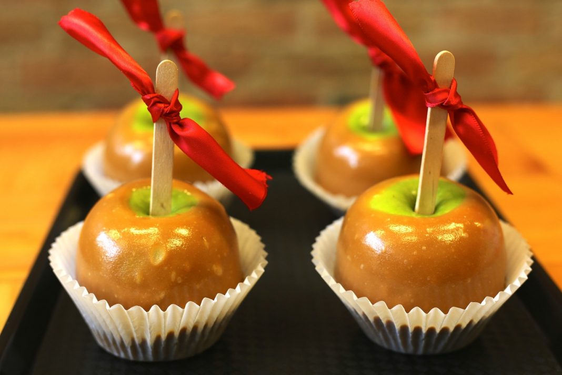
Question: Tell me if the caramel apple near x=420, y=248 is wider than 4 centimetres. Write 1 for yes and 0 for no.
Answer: 1

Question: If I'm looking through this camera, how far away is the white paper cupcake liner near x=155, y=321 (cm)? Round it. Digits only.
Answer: 50

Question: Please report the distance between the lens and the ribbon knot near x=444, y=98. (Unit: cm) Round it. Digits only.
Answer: 50

